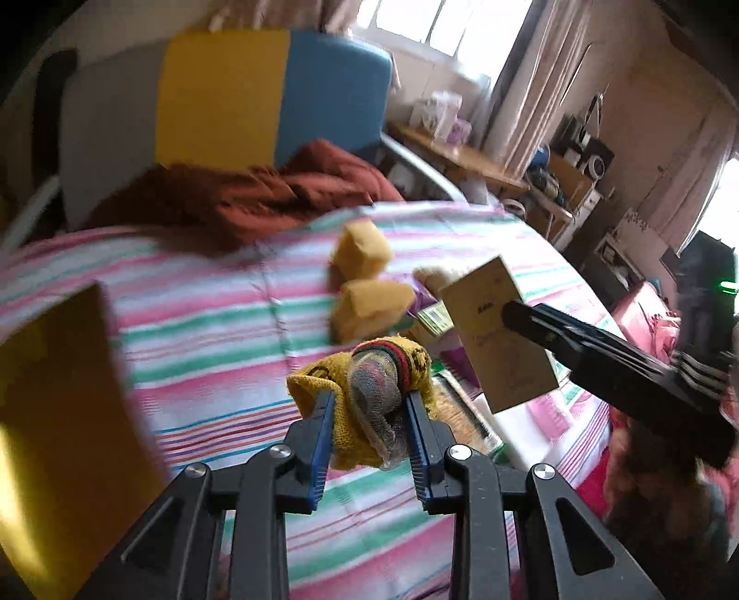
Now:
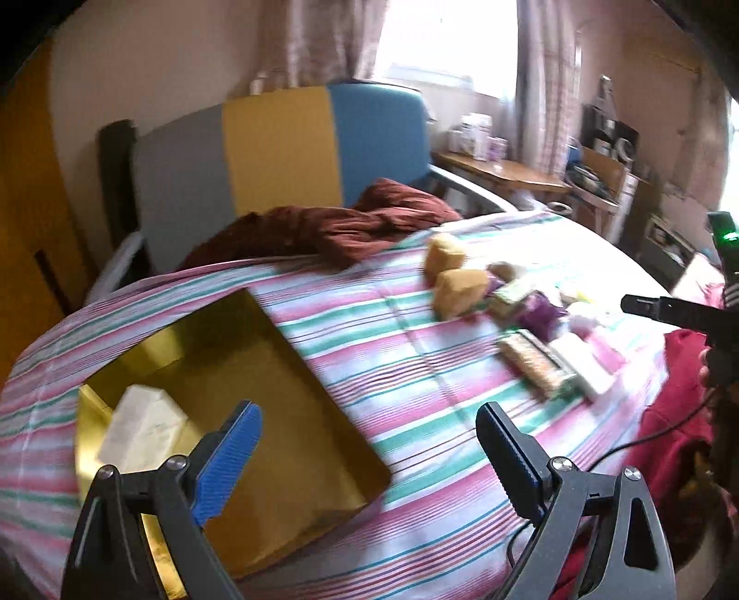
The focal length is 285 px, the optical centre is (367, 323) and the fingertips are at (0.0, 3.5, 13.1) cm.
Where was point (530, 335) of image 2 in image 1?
[456, 381]
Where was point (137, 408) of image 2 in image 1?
out of view
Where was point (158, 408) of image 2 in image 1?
out of view
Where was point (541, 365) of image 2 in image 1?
[463, 431]
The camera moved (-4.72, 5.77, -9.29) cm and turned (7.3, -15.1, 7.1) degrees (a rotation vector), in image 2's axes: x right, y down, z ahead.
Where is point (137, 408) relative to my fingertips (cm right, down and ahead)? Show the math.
Match in image 1: out of view, so can't triangulate
Estimated depth ≈ 19.7 cm
Right of the camera ≈ -22.1 cm
Down from the camera ≈ 8.2 cm
From the fingertips = (right, down, depth) - fingertips = (-22.1, 8.2, 19.7) - (0.0, 3.5, 13.1) = (-22.1, 4.7, 6.6) cm
If I closed now, would that point be between the fingertips? no
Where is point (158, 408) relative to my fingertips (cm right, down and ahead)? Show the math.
Match in image 1: out of view, so can't triangulate
Estimated depth ≈ 20.9 cm
Right of the camera ≈ -20.1 cm
Down from the camera ≈ 8.2 cm
From the fingertips = (right, down, depth) - fingertips = (-20.1, 8.2, 20.9) - (0.0, 3.5, 13.1) = (-20.1, 4.7, 7.8) cm
If I closed now, would that point be between the fingertips? no
